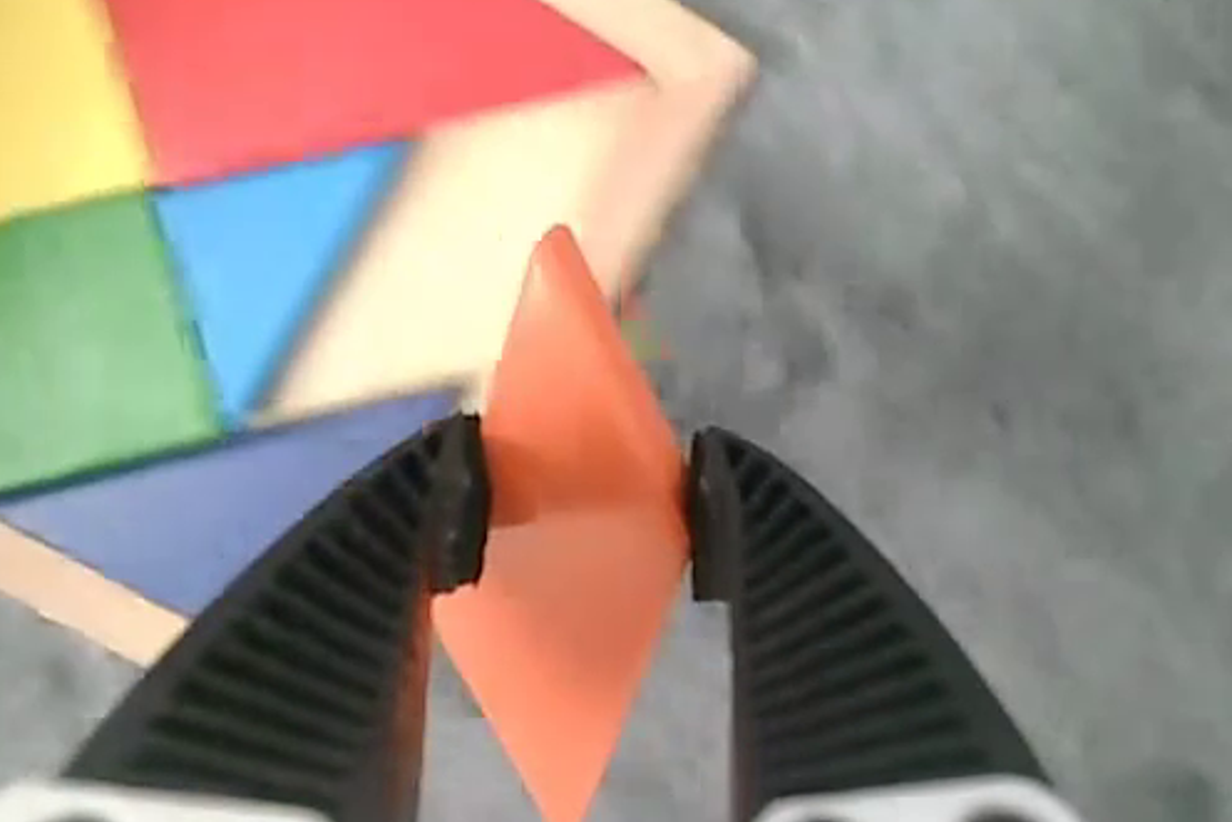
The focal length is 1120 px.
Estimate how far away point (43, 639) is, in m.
0.17
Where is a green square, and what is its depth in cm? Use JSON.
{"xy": [50, 316], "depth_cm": 15.6}
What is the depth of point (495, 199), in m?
0.17
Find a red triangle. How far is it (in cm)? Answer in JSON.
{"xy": [291, 21], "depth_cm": 15.3}
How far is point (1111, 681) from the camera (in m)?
0.18
